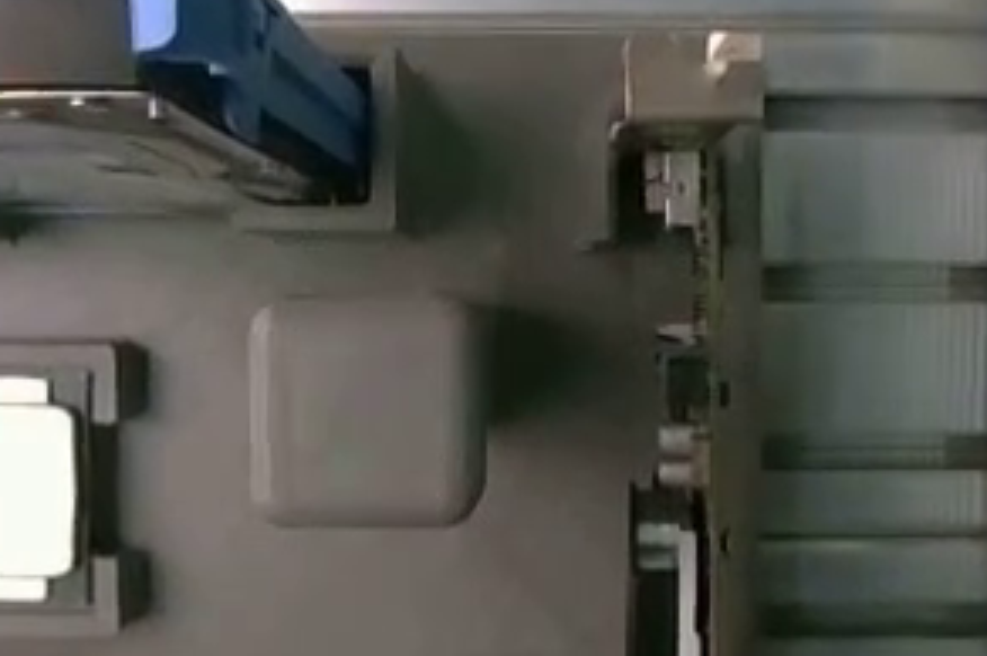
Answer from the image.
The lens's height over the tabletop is 31 cm.
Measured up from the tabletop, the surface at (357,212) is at 5 cm.
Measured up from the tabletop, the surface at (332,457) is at 15 cm.
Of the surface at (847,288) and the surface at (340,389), the surface at (847,288) is lower.
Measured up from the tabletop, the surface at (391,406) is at 15 cm.
